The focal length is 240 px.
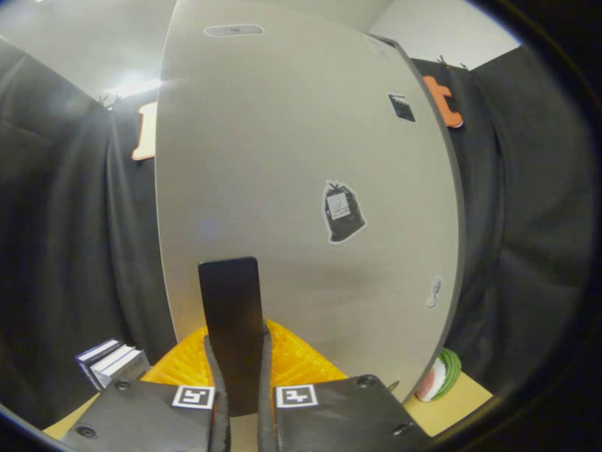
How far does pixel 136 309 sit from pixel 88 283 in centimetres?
22.6

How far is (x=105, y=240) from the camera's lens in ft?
2.263

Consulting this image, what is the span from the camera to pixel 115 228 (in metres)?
0.720

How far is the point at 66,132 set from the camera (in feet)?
1.614

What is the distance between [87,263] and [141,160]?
0.519 meters

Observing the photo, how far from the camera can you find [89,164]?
63.4 centimetres

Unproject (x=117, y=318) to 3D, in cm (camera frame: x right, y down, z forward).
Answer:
(-65.6, 41.1, 64.5)

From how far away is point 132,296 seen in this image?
712 mm

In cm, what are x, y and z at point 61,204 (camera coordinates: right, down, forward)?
(-75.1, -7.9, 48.6)

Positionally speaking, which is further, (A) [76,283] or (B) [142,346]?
(B) [142,346]

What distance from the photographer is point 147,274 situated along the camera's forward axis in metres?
0.746

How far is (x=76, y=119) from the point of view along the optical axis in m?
0.541

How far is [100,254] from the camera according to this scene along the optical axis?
25.49 inches

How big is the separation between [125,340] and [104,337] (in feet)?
0.360

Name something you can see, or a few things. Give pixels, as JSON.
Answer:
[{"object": "pale cabinet door", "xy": [286, 170]}]

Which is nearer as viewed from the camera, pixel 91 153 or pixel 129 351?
pixel 129 351

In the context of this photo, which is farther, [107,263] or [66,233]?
[107,263]

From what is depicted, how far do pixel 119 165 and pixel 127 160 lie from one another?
39mm
